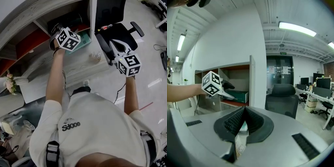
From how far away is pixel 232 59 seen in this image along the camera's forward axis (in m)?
0.460

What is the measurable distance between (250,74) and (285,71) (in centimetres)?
328.8

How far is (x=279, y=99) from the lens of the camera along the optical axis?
64.1cm

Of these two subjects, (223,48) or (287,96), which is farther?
(287,96)

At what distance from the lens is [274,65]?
9.243 ft

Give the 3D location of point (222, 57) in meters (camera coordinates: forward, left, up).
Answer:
(0.487, 0.321, 0.309)

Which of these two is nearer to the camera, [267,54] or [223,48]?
[223,48]

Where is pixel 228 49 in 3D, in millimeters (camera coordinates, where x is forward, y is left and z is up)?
(460, 241, 391)

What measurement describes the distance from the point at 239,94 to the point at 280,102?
0.610 meters

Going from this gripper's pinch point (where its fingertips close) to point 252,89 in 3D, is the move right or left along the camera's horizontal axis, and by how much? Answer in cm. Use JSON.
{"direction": "right", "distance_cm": 3.1}

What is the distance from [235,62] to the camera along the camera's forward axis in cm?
45.5

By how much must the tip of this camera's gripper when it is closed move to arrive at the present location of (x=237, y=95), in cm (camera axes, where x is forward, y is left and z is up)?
(25.7, 8.4, -4.6)

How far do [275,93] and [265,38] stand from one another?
2181 mm

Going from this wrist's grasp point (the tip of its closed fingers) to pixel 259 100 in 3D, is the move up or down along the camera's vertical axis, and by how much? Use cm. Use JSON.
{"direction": "down", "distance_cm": 10.4}

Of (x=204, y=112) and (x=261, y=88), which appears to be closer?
(x=261, y=88)

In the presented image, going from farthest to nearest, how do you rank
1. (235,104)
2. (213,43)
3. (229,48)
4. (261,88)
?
1. (213,43)
2. (229,48)
3. (261,88)
4. (235,104)

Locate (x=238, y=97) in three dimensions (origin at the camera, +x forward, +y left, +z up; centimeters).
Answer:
(36.3, 9.6, -11.3)

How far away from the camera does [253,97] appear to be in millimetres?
360

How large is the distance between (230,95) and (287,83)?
343.3cm

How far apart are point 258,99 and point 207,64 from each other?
2.873 feet

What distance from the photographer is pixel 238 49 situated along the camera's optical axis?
1.421ft

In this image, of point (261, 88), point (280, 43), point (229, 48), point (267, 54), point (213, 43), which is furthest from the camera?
point (267, 54)

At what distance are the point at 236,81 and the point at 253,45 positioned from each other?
0.389 metres

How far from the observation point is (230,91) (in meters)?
0.422

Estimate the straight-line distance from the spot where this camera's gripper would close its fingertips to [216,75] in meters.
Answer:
0.206

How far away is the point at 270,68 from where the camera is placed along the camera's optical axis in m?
2.902

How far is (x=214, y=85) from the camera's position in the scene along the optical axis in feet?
0.562
